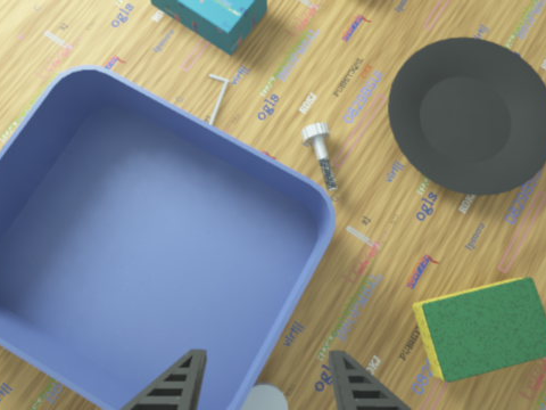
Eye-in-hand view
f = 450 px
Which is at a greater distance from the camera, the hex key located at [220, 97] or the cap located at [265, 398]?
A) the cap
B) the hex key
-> B) the hex key
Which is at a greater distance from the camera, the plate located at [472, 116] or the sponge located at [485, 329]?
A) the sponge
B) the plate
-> B) the plate
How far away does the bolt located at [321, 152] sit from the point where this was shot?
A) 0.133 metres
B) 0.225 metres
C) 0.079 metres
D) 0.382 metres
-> D) 0.382 metres
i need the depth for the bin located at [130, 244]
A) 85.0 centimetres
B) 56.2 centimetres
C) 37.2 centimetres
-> C) 37.2 centimetres
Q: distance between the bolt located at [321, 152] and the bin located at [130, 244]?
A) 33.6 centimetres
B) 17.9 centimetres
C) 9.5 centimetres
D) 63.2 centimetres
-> B) 17.9 centimetres
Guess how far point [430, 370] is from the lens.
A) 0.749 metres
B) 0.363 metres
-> B) 0.363 metres
